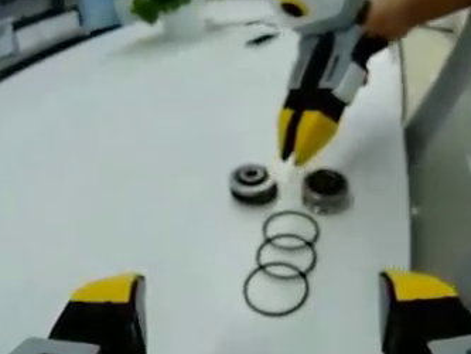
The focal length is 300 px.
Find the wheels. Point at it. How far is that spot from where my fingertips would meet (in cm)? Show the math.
Where the fingertips would meet: at (265, 277), depth ≈ 11.6 cm
Wheels: at (252, 183), depth ≈ 25.6 cm
Ahead = object depth − fingertip depth = 25.6 − 11.6 = 14.0 cm
Right of the fingertips ≈ -0.8 cm
Down from the fingertips ≈ -1.9 cm
Straight-line distance = √(ahead² + right² + down²) = √(14.0² + (-0.8)² + (-1.9)²) = 14.2 cm
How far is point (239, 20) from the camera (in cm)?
109.0
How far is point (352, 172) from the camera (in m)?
0.29
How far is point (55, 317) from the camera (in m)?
0.15
